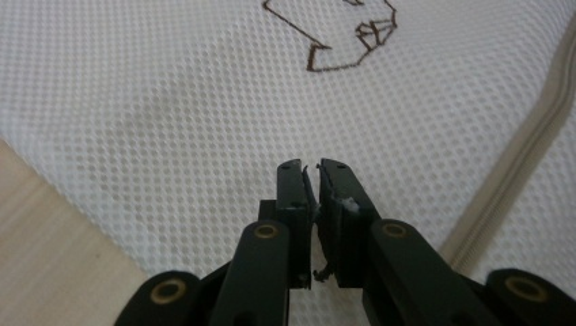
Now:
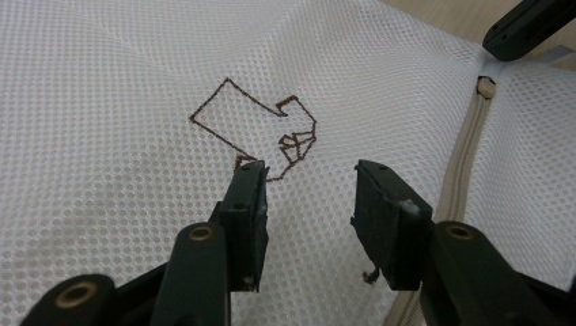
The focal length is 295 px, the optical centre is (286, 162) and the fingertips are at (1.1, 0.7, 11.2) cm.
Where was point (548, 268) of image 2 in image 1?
out of view
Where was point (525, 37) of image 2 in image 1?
out of view
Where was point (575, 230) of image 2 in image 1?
out of view
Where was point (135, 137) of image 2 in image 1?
[210, 22]
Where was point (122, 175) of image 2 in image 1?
[201, 60]
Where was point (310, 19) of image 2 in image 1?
out of view
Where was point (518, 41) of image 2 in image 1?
out of view
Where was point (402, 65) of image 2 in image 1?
out of view
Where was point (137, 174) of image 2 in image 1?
[215, 59]
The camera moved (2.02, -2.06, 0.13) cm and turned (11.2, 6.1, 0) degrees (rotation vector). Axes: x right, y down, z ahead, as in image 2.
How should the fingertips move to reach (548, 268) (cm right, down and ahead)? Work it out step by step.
Same point in image 1: out of view, so can't triangulate
Depth by eye ≈ 12.8 cm
Right of the camera = (x - centre x) * depth / focal length = (548 - 286) * 12.8 / 295 = 11.4 cm
Down from the camera = (y - centre y) * depth / focal length = (268 - 162) * 12.8 / 295 = 4.6 cm
Offset = (right, down, depth) - fingertips = (11.4, 4.6, 12.8) - (1.1, 0.7, 11.2) = (10.3, 3.9, 1.6) cm
Between the fingers? no
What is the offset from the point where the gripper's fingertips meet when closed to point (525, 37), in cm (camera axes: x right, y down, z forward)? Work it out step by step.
Same point in image 1: out of view, so can't triangulate
Depth by eye ≈ 17.8 cm
Right of the camera ≈ 14.6 cm
Down from the camera ≈ -7.6 cm
Offset = (right, down, depth) - fingertips = (14.6, -7.6, 17.8) - (1.1, 0.7, 11.2) = (13.5, -8.3, 6.6) cm
Between the fingers? no
